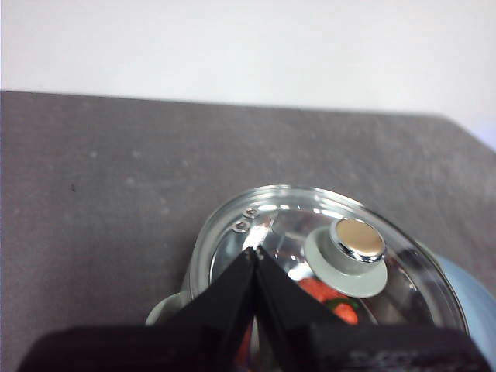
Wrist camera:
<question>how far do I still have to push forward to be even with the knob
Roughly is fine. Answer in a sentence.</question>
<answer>Projected onto the approach axis, the distance from the fingertips to the knob comes to 4 in.</answer>
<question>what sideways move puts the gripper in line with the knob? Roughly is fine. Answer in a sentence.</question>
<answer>The lateral shift required before the jaws line up with the knob is 3 in to the right.</answer>
